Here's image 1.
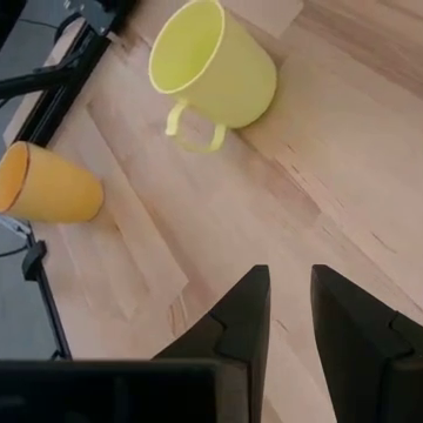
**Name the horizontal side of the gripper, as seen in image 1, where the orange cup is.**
left

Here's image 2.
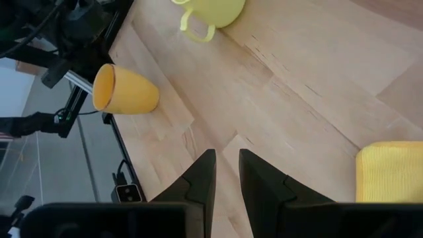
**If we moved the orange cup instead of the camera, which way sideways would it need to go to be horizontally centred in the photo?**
right

